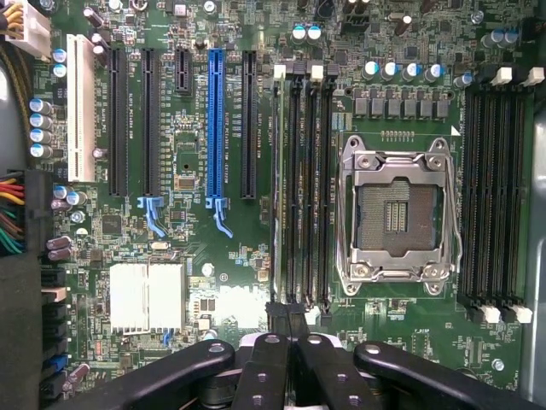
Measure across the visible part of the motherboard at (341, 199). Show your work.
Real size ≈ 30.6 cm
Edge pixels: (55, 199), (528, 199)
Size in pixels = 528 - 55 = 473 px
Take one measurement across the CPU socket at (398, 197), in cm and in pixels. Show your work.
Real size ≈ 8.3 cm
Edge pixels: (398, 152), (398, 281)
Size in pixels = 281 - 152 = 129 px
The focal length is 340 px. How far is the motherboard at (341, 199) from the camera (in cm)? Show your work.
Distance = focal length × real size / size in pixels = 340 × 30.6 / 473 = 22.0 cm
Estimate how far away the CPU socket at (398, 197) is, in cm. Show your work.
Distance = focal length × real size / size in pixels = 340 × 8.3 / 129 = 21.9 cm
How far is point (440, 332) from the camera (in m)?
0.225
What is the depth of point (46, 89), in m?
0.209
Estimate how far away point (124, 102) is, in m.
0.210
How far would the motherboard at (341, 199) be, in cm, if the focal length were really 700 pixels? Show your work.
Distance = focal length × real size / size in pixels = 700 × 30.6 / 473 = 45.3 cm
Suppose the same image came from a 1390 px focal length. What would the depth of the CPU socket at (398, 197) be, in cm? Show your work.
Distance = focal length × real size / size in pixels = 1390 × 8.3 / 129 = 89.4 cm
